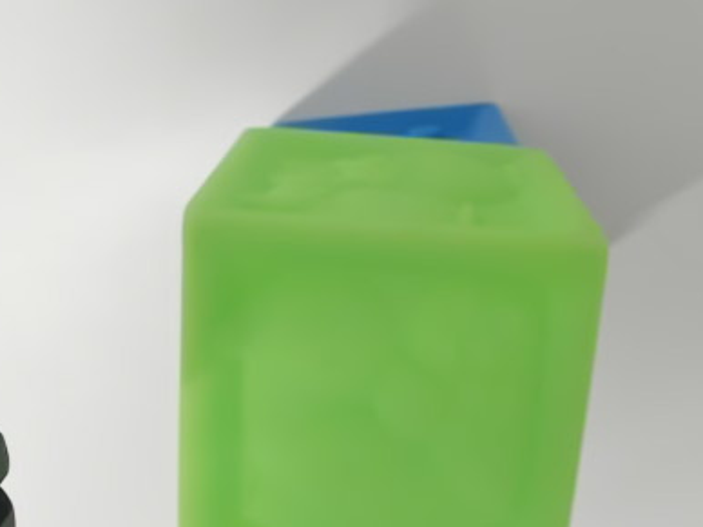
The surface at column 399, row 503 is 100 mm above the work surface.
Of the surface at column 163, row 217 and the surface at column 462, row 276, the surface at column 462, row 276 is higher.
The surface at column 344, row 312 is 100 mm above the work surface.
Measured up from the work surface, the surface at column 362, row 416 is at 100 mm.
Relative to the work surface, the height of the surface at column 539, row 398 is 101 mm.
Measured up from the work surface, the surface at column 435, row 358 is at 100 mm.
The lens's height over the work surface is 210 mm.
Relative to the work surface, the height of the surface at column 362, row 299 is 100 mm.
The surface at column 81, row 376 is 0 mm above the work surface.
